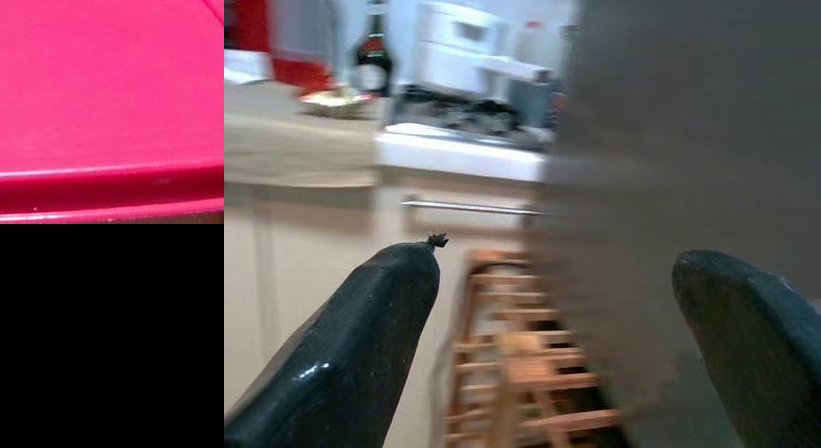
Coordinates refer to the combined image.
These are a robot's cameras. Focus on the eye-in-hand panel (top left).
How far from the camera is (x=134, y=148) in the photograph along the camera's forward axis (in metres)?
0.060

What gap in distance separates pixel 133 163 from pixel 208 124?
14 millimetres

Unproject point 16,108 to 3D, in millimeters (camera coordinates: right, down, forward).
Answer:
(-15, -1, 65)

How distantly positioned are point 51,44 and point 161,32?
0.069 feet

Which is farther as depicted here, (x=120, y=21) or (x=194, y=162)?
(x=120, y=21)

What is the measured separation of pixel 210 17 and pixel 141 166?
0.141 ft

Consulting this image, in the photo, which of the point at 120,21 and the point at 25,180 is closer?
the point at 25,180

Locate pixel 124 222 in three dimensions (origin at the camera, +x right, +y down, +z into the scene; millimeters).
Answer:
(2, 16, 64)

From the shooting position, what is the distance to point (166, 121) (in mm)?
65

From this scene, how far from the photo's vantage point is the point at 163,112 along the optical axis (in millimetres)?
67

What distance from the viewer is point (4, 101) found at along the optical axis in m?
0.066

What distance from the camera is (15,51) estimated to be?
77 millimetres

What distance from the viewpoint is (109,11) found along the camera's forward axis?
91 millimetres

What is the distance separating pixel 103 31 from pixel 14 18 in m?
0.019

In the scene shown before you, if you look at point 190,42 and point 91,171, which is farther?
point 190,42

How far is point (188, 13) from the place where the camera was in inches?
3.54

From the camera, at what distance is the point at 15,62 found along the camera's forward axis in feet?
0.244
